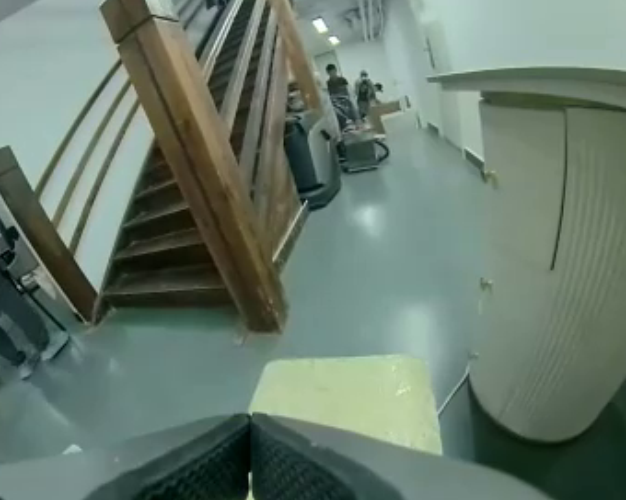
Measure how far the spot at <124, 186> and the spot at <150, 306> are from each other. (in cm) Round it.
Roughly 108 centimeters.
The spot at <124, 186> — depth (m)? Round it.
1.86 meters from the camera.
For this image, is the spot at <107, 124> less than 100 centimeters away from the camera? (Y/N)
N
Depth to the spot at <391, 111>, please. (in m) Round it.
It's 4.68 meters away.
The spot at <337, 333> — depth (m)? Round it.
Around 1.01 meters.
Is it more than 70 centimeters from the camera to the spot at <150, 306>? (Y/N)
Y
